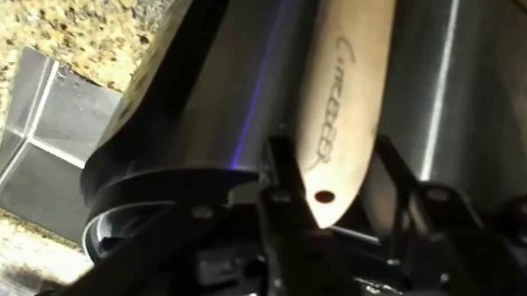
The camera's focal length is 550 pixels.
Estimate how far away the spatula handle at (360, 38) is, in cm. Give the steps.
Physical size ~ 2.1 cm
Opposite edges: (315, 31), (390, 43)
Size in the image = sqrt((390 - 315)**2 + (43 - 31)**2) = 76 px
Distance = focal length * physical size / size in the image = 550 * 2.1 / 76 = 15.2 cm
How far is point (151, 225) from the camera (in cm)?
11.5
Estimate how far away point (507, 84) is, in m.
0.246
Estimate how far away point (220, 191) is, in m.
0.198
